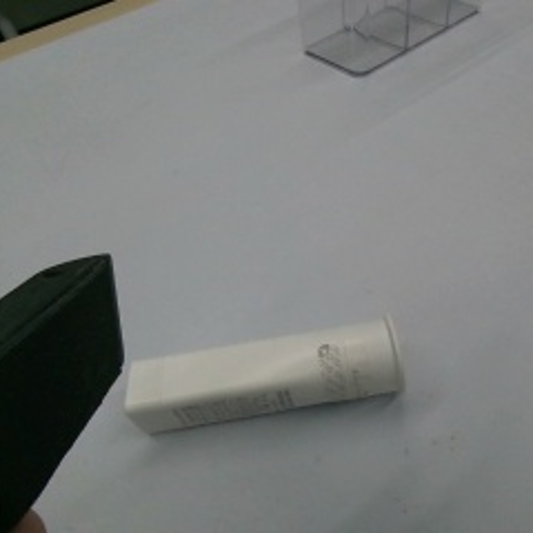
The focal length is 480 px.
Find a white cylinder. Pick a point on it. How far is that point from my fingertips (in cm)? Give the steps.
Where the fingertips would meet: at (359, 298), depth ≈ 11.4 cm
White cylinder: at (256, 378), depth ≈ 15.3 cm
Ahead = object depth - fingertip depth = 15.3 - 11.4 = 3.9 cm
Right of the fingertips ≈ -2.9 cm
Down from the fingertips ≈ 2.8 cm
Straight-line distance = √(ahead² + right² + down²) = √(3.9² + (-2.9)² + 2.8²) = 5.6 cm
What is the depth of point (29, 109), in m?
0.32
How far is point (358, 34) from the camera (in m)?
0.29
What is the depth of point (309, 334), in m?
0.16
